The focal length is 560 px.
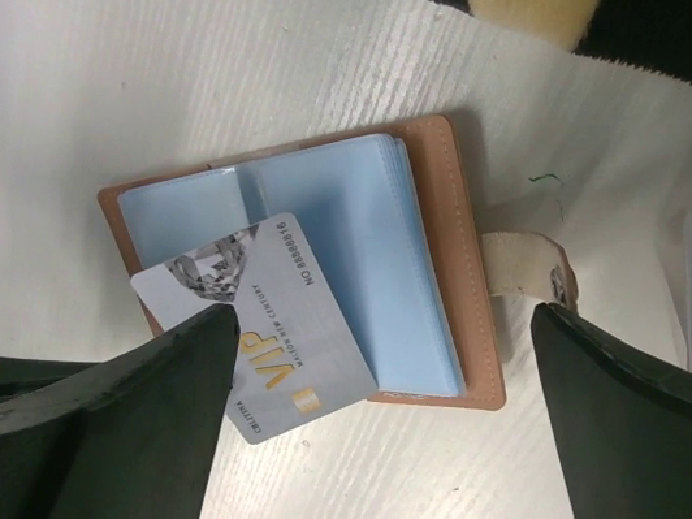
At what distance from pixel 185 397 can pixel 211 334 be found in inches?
0.72

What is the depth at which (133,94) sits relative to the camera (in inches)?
9.01

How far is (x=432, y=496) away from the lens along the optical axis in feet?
0.785

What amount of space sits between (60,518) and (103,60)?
0.656 ft

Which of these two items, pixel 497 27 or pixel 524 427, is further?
pixel 524 427

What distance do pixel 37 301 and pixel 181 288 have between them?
158 millimetres

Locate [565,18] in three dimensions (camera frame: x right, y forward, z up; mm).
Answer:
(58, 143, 64)

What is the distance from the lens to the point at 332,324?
0.644ft

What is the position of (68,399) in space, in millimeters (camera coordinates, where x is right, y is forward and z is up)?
(-41, 87, -21)

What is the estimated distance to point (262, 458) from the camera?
0.891 ft

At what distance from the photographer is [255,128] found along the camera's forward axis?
21.2 centimetres

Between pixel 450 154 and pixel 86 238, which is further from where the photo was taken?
pixel 86 238

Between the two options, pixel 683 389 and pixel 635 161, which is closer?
pixel 683 389

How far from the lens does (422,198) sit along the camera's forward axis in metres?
0.189

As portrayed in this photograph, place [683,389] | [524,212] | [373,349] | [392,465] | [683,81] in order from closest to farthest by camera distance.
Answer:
[683,389], [683,81], [524,212], [373,349], [392,465]

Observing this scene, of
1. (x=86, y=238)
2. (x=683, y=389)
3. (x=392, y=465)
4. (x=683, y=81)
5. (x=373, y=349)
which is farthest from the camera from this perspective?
(x=86, y=238)

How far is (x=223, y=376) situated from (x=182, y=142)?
0.120 meters

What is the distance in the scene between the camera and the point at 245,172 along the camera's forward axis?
0.210m

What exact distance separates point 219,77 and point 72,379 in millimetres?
143

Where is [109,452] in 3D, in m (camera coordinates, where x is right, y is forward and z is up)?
(-0.035, 0.087, -0.029)

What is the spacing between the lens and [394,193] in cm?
18.5

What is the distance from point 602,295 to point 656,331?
0.021 metres

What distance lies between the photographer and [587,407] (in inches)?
4.26
